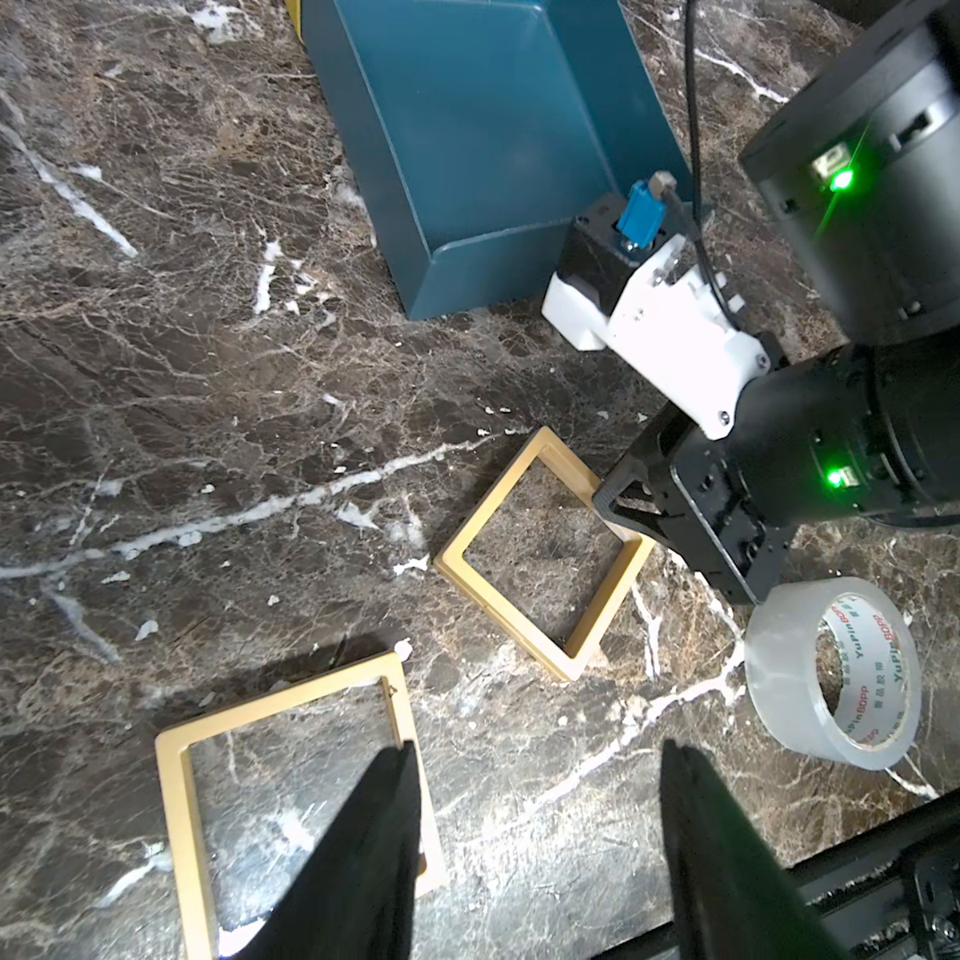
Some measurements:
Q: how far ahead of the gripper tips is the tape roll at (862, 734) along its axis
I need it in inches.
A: 6.1 in
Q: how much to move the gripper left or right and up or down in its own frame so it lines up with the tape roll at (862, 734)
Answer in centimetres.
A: 18.4 cm right; 18.9 cm down
